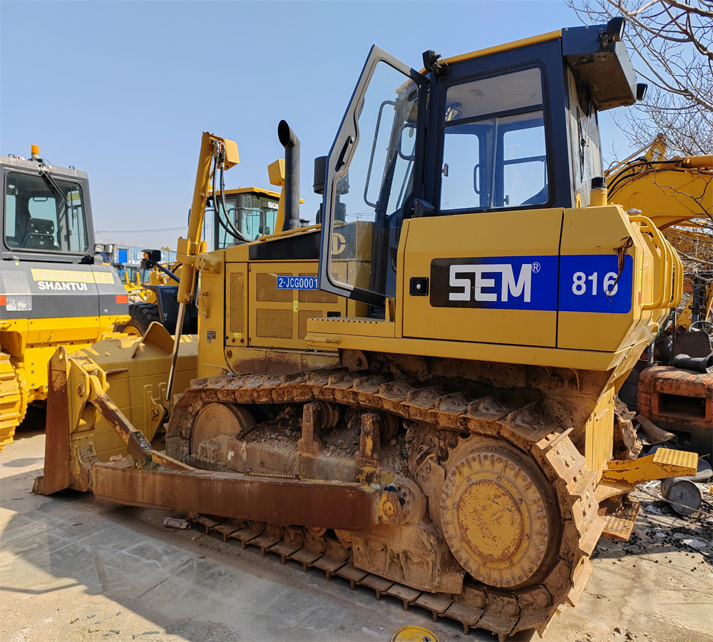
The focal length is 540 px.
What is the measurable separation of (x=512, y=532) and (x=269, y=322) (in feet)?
8.07

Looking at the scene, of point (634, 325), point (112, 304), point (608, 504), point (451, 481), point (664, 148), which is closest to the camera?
point (634, 325)

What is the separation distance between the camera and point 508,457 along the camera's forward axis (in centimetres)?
275

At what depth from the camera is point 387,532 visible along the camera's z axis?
3162 millimetres

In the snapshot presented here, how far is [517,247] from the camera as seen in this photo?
2.62 meters

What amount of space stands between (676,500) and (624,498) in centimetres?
74

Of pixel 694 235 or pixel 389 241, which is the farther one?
pixel 694 235

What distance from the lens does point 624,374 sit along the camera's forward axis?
12.0 ft

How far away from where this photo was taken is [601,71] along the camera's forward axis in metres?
3.11

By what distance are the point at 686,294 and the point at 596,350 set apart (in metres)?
6.42

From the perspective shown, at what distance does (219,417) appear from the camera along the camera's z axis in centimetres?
412

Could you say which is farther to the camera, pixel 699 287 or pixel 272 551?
pixel 699 287

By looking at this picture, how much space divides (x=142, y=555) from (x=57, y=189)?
18.2ft

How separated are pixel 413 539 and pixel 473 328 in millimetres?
1274

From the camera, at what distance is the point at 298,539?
364 cm

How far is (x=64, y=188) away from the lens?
7434mm

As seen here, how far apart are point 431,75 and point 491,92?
402 mm

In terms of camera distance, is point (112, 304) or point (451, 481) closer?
point (451, 481)

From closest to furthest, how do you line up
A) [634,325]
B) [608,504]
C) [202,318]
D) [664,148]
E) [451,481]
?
[634,325], [451,481], [608,504], [202,318], [664,148]

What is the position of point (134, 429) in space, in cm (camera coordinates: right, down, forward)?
(-169, 82, 413)

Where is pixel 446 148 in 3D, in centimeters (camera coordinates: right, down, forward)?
(53, -102, 320)

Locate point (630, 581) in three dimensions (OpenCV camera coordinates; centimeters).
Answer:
(175, 166, 345)

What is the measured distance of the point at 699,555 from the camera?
3828 mm
